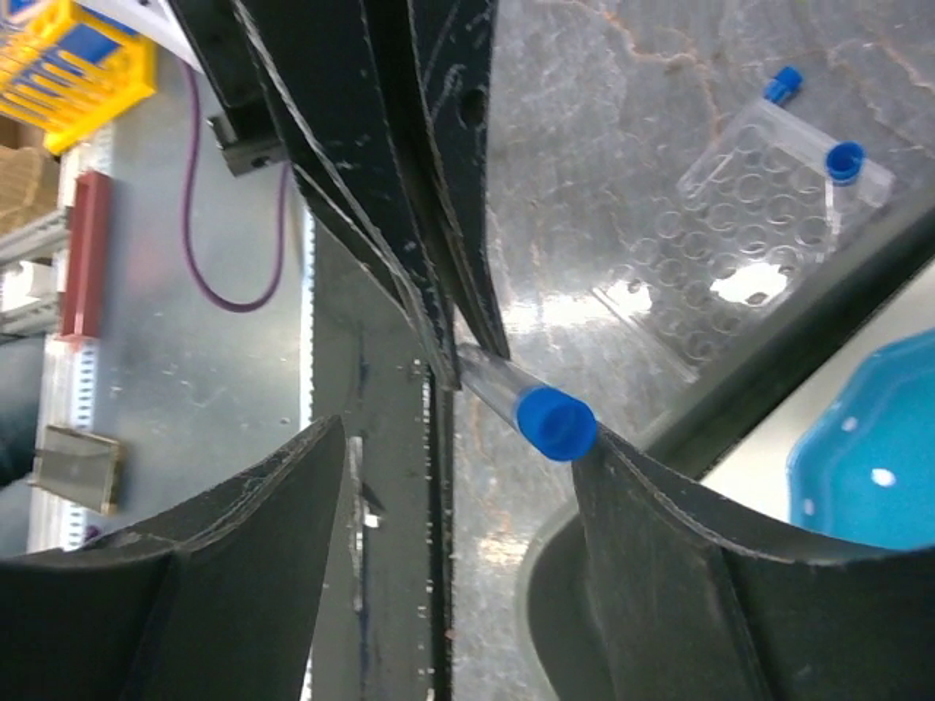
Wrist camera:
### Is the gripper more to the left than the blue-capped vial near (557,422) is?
yes

